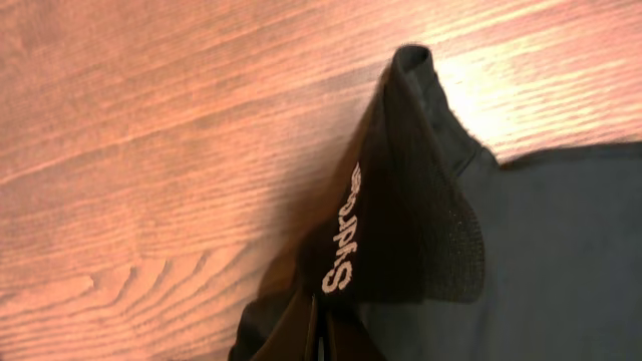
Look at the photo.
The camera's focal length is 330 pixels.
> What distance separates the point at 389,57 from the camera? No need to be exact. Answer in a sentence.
The range from the camera to the point at 389,57 is 20 centimetres.
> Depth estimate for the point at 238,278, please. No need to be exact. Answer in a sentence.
The distance from the camera to the point at 238,278 is 23 centimetres.
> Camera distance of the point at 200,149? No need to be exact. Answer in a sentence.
Judging by eye, the point at 200,149 is 22 centimetres from the camera.
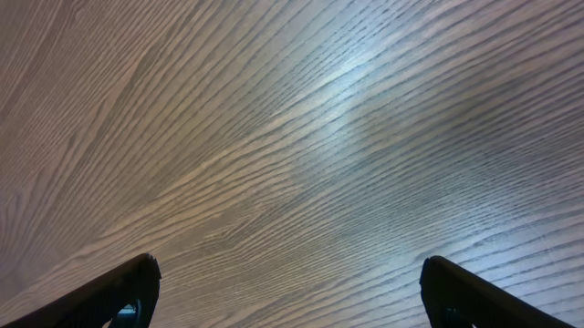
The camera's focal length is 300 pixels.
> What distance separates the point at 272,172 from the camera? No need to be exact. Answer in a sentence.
The range from the camera to the point at 272,172 is 28 centimetres.
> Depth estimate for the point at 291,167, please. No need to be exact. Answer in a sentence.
The distance from the camera to the point at 291,167 is 27 centimetres.
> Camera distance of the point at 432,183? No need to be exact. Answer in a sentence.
Judging by eye, the point at 432,183 is 23 centimetres from the camera.
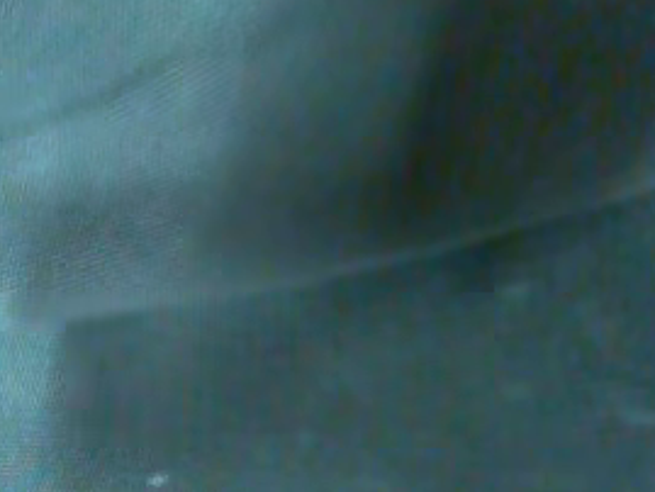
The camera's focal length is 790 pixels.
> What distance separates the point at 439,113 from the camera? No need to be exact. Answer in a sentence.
The range from the camera to the point at 439,113 is 13 centimetres.
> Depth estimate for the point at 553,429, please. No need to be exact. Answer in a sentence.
The distance from the camera to the point at 553,429 is 15 centimetres.
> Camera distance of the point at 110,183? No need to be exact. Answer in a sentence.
Judging by eye, the point at 110,183 is 14 centimetres from the camera.
